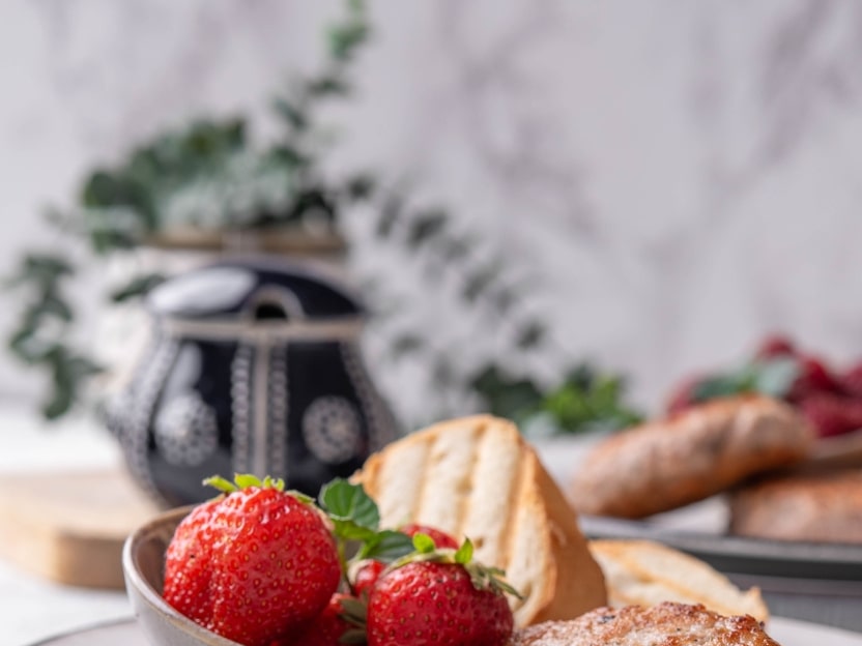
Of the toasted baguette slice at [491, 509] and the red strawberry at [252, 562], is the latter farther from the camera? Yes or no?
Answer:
No.
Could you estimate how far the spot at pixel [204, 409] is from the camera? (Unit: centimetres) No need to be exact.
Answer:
Approx. 74 cm.
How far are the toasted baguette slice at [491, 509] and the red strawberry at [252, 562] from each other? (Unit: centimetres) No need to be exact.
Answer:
Approx. 9 cm.
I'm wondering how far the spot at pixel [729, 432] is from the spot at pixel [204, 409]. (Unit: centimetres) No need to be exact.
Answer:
Approx. 16 cm.
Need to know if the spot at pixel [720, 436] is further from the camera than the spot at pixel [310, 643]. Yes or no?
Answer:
Yes.
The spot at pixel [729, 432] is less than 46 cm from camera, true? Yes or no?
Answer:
No.
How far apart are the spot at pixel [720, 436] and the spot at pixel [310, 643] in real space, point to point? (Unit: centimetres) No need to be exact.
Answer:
Approx. 26 cm.
